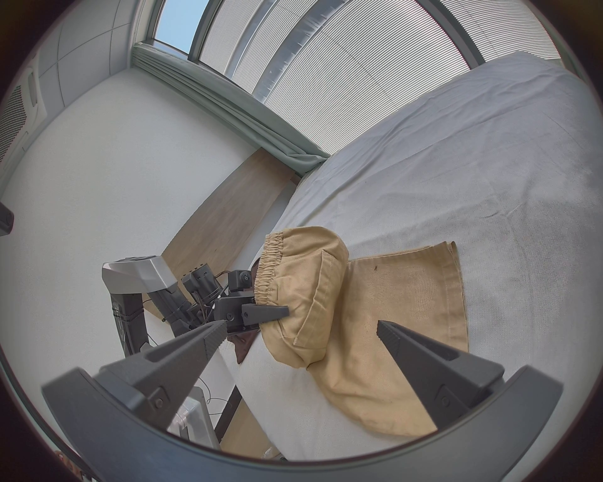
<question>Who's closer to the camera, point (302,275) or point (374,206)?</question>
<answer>Point (302,275).</answer>
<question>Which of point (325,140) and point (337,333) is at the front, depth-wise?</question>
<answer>Point (337,333).</answer>
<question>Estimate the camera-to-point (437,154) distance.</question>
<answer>0.30 metres.</answer>
